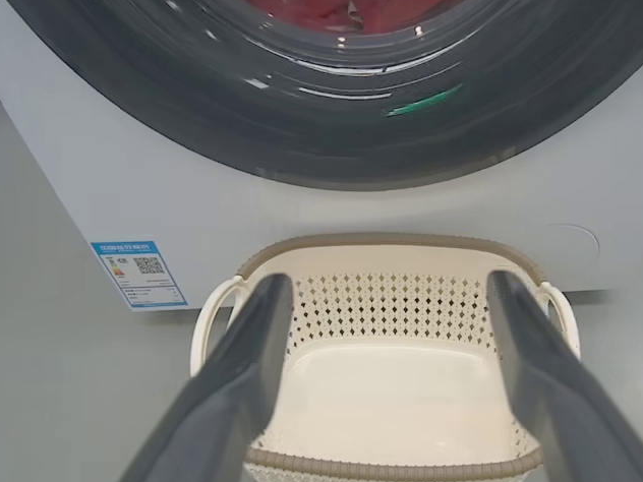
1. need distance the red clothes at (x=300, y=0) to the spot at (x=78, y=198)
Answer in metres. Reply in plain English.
The spot at (x=78, y=198) lies at a distance from the red clothes at (x=300, y=0) of about 0.260 metres.
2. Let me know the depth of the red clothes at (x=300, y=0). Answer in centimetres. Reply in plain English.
The range from the camera to the red clothes at (x=300, y=0) is 35.2 centimetres.
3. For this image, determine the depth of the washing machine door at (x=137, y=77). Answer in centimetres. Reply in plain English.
The washing machine door at (x=137, y=77) has a depth from the camera of 32.7 centimetres.
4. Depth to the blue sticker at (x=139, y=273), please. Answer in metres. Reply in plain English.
Seen from the camera, the blue sticker at (x=139, y=273) lies at a depth of 0.525 metres.
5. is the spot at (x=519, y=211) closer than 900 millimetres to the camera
yes
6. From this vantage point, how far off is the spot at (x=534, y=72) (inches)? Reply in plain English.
Relative to the camera, the spot at (x=534, y=72) sits at a depth of 12.2 inches.
